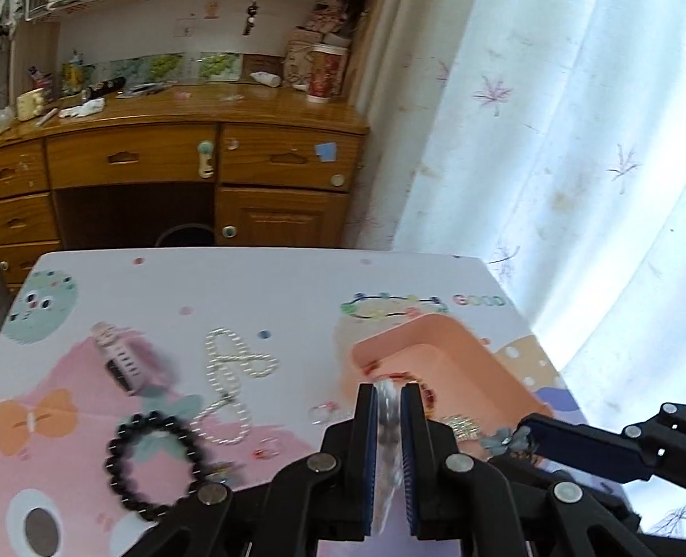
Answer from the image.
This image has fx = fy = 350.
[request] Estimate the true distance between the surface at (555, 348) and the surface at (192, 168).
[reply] 0.806 metres.
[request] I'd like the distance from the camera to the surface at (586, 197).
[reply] 0.317 metres.
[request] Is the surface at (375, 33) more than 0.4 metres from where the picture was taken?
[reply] Yes.
